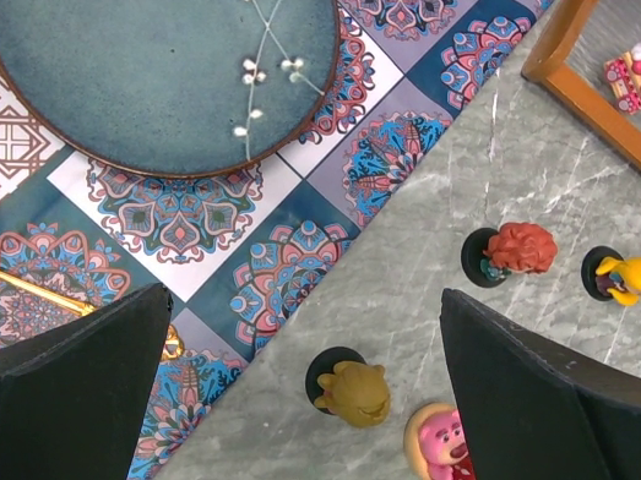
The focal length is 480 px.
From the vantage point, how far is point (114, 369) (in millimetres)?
110

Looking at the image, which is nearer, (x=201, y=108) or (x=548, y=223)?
(x=201, y=108)

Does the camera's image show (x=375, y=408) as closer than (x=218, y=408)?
Yes

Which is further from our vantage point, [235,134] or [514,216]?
[514,216]

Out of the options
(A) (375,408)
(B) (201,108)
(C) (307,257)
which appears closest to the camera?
(A) (375,408)

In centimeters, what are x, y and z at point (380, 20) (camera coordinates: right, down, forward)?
(4.6, -16.7, 36.2)

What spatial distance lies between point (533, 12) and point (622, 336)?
283 millimetres

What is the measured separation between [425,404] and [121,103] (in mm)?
294

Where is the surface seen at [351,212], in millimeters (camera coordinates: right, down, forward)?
(22, -20, 342)

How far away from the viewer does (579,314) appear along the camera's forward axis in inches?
15.56

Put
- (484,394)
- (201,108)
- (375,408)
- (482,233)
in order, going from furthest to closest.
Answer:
1. (482,233)
2. (201,108)
3. (375,408)
4. (484,394)

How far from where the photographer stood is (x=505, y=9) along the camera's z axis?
0.39 metres

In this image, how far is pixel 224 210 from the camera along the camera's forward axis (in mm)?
321

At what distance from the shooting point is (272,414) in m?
0.32

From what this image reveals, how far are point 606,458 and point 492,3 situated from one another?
0.41m

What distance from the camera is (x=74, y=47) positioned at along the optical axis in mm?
291

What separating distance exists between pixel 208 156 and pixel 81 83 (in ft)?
0.28

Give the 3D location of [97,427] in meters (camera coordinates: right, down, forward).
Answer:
(-0.048, 0.040, 0.102)

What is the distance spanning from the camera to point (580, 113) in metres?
0.39

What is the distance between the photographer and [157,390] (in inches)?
11.82

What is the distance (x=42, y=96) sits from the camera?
275mm

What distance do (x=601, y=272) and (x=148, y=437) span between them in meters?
0.36

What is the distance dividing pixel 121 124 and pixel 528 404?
0.28 meters
